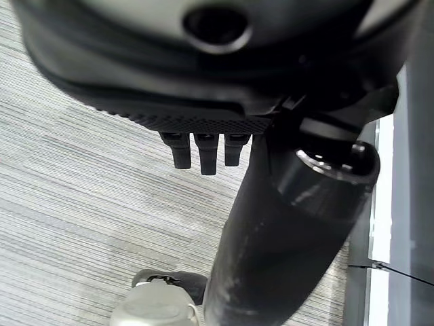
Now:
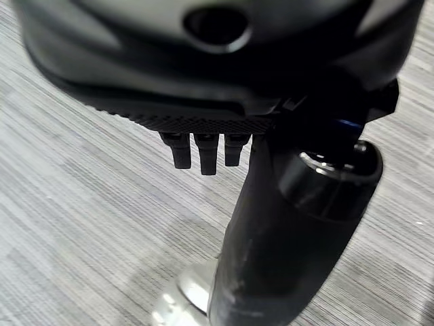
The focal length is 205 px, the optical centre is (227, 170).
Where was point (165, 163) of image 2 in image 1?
[78, 194]
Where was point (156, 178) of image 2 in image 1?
[72, 213]
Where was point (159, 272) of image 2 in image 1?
[95, 311]
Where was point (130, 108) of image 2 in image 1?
on the gripper
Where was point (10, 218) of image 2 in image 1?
out of view
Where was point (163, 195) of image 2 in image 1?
[83, 230]
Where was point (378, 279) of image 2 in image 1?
hidden
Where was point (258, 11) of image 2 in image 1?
on the gripper
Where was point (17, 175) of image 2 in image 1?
out of view
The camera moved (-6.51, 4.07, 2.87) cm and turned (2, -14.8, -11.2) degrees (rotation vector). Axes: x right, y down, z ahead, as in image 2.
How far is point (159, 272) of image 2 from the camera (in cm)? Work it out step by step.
Match in image 1: (95, 311)
Lens distortion: small
Without the rotation = (95, 311) rotated by (-2, 14.8, 11.2) degrees = (137, 282)
Disparity in x = 137 - 159 = -22 px
Pixels from centre = 137 - 227 = -90 px
Depth = (focal length · move right - pixels from centre · move ahead) / disparity = (205 · (-6.51) - (-90) · 2.87) / (-22) = (-1334.55 - (-258.3)) / (-22) = -1076.25 / (-22) = 48.9 cm
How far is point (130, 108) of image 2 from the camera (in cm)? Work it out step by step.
Match in image 1: it moves with the camera, so can't triangulate
Depth ≈ 6.5 cm
